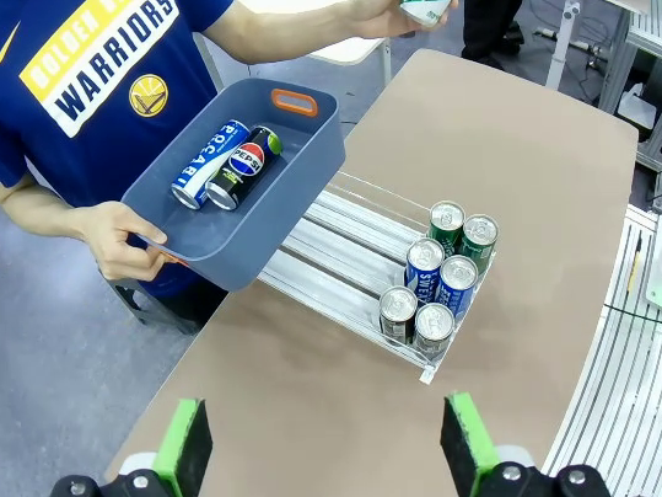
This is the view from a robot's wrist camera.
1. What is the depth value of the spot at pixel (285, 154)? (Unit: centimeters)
Close to 61.9 cm.
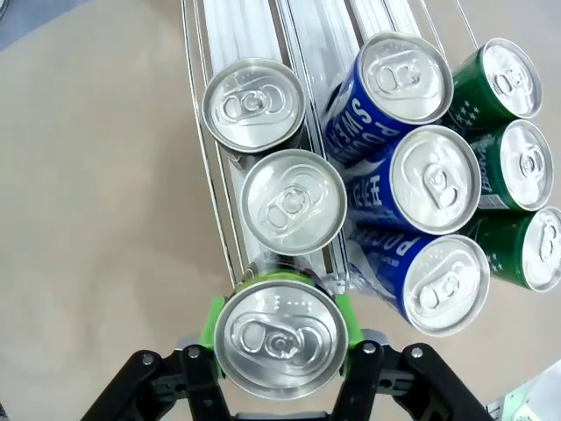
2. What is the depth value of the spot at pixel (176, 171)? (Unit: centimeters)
Close to 27.6 cm.
